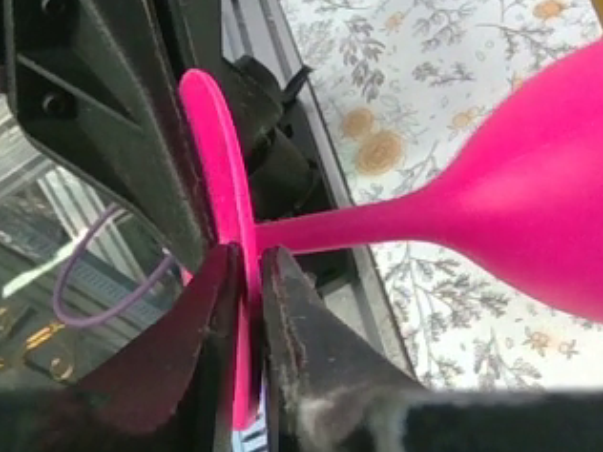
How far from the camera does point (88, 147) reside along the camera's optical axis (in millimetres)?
199

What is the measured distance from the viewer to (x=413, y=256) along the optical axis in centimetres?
50.3

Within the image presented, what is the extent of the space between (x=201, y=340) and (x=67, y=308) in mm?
615

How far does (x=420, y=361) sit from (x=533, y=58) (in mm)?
489

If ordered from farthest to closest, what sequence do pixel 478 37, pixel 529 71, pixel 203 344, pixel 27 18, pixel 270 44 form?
pixel 270 44 > pixel 478 37 > pixel 529 71 > pixel 27 18 > pixel 203 344

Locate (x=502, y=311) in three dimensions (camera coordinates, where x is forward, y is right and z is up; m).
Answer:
(0.452, 0.117, -0.050)

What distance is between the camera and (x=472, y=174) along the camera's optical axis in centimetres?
17.1

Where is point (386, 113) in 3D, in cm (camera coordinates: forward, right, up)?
(58.2, 6.5, 8.8)

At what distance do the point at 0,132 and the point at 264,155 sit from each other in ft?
1.703

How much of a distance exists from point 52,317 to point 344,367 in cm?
66.5

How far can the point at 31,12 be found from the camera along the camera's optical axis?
0.608 ft

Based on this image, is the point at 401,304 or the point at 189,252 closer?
the point at 189,252

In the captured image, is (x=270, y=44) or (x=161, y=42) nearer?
(x=161, y=42)

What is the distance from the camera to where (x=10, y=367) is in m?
0.711

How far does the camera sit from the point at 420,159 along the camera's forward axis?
54.1 cm

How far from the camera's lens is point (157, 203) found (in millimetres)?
180

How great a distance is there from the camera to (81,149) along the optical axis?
0.198 m

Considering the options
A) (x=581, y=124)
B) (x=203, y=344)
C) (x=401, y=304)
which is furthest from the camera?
(x=401, y=304)

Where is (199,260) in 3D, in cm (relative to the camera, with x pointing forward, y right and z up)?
(17.2, -2.4, -0.8)

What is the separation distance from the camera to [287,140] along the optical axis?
0.550 m

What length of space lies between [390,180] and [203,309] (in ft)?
1.460

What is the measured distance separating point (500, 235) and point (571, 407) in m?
0.138

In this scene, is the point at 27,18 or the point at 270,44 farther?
the point at 270,44
